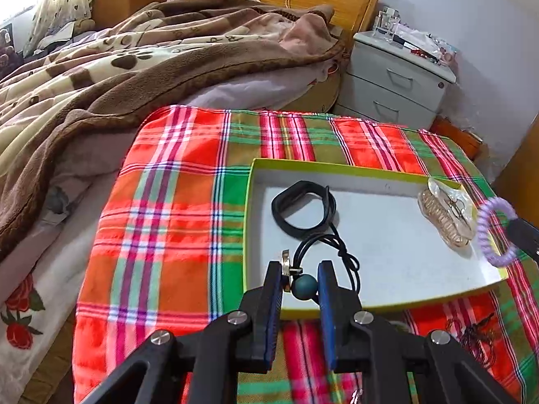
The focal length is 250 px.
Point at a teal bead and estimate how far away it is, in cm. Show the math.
Position in the image: (306, 287)
Edges: (295, 297), (314, 278)
Size in the image = sqrt((314 - 295)**2 + (297 - 278)**2) = 27 px
Actual size ~ 1.3 cm
Distance = focal length * actual size / size in the image = 250 * 1.3 / 27 = 12.0 cm
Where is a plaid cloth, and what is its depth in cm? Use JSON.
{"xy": [166, 264], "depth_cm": 18.4}
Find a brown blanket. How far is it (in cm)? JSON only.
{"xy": [175, 48], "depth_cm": 59.2}
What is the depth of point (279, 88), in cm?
57.9
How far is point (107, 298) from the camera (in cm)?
14.8
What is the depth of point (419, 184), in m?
0.290
